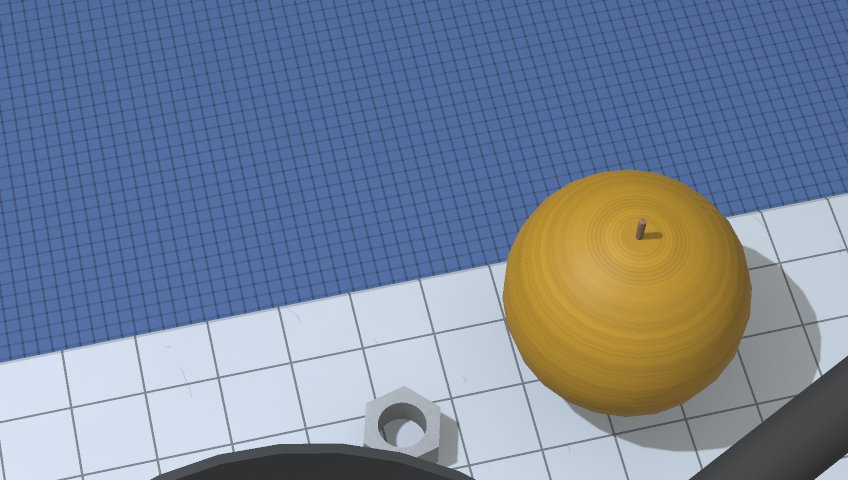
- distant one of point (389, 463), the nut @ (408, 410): the nut @ (408, 410)
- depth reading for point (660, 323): 63.1 cm
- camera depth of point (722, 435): 68.8 cm
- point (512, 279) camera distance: 65.8 cm
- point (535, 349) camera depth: 65.2 cm
